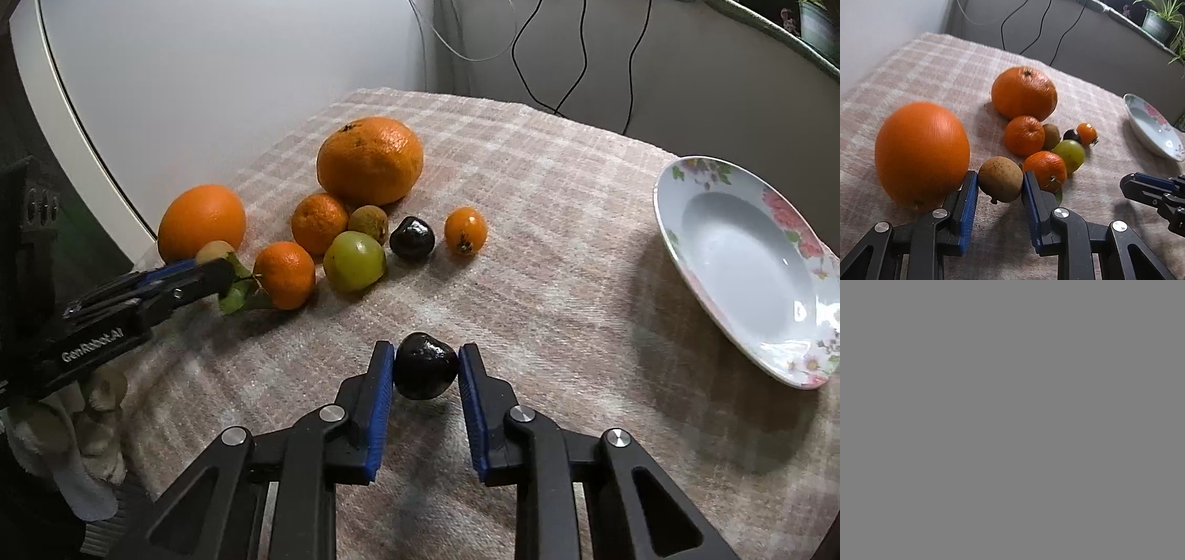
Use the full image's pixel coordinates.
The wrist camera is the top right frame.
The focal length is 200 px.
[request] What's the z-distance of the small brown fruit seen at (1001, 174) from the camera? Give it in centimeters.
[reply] About 10.7 cm.
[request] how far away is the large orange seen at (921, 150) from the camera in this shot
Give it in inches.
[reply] About 3.5 in.
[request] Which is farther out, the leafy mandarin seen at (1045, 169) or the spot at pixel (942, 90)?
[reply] The spot at pixel (942, 90).
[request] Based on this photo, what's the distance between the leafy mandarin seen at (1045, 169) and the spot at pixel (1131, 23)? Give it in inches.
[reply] About 26.7 in.
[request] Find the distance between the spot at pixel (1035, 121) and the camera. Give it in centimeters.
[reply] About 18.0 cm.
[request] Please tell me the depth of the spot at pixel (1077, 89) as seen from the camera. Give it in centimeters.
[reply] About 34.1 cm.
